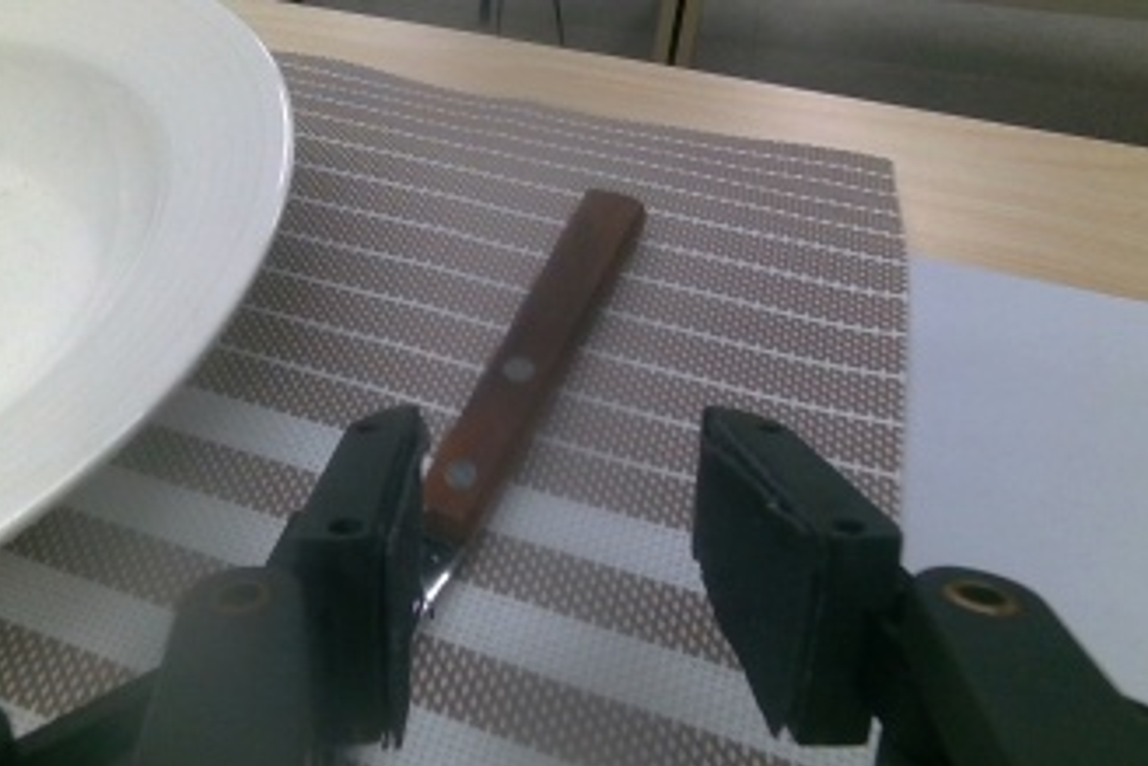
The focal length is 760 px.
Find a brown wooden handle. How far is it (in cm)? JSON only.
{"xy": [481, 449], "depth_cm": 14.4}
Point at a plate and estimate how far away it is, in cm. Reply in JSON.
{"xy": [22, 155], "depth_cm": 19.3}
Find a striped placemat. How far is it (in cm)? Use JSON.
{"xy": [589, 732], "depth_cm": 12.0}
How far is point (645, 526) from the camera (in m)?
0.141
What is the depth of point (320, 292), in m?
0.178
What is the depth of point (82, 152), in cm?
18.6
